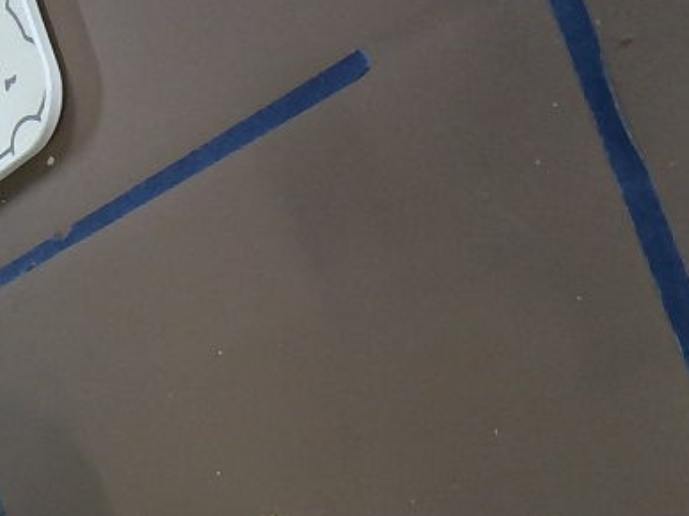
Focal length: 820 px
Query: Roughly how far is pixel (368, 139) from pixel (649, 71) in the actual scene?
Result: 9.9 cm.
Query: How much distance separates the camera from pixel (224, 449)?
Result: 36.5 cm.
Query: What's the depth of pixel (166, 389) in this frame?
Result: 38.2 cm.
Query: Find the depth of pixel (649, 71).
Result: 25.9 cm.
